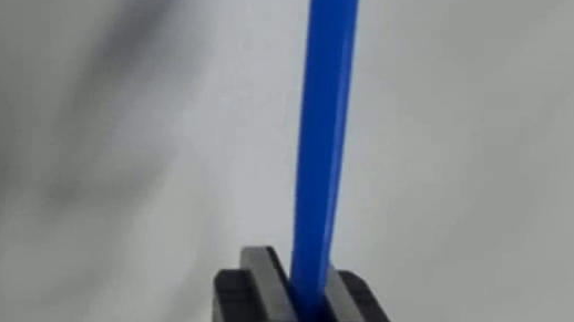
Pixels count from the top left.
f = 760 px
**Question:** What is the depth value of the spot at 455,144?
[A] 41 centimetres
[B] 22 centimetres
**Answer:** B

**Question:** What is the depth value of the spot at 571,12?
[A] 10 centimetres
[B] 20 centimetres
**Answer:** B

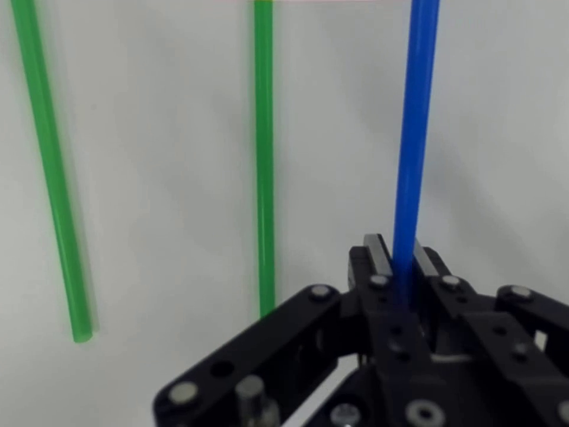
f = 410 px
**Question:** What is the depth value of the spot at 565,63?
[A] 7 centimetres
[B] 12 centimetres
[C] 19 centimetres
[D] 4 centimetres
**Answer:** C

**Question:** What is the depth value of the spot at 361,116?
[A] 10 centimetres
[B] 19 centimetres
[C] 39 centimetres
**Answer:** B

